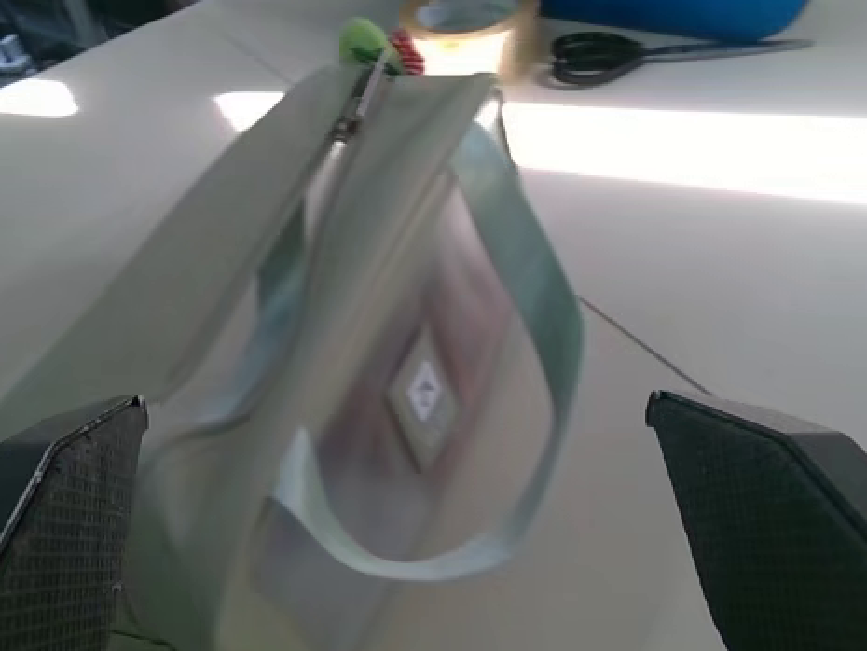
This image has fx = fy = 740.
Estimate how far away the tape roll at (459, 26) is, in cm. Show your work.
Actual size ≈ 9.3 cm
Edges: (401, 24), (537, 30)
Size in pixels = √((537 − 401)² + (30 − 24)²) = 136 px
Depth = focal length × actual size ÷ size in pixels = 740 × 9.3 ÷ 136 = 50.6 cm
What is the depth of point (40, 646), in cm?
6.7
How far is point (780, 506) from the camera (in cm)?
7.4
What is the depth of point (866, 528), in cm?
6.3
